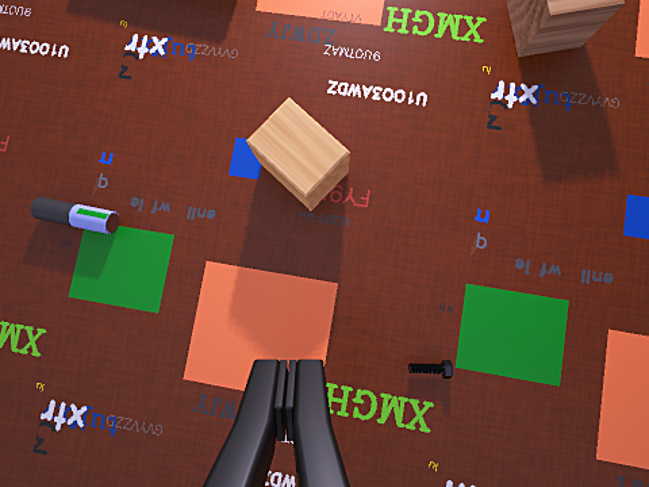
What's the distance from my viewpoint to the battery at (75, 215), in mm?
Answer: ~241 mm
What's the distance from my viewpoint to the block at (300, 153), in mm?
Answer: ~213 mm
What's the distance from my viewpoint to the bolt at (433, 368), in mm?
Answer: ~231 mm
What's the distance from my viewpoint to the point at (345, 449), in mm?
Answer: ~234 mm
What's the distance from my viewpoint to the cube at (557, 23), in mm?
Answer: ~226 mm
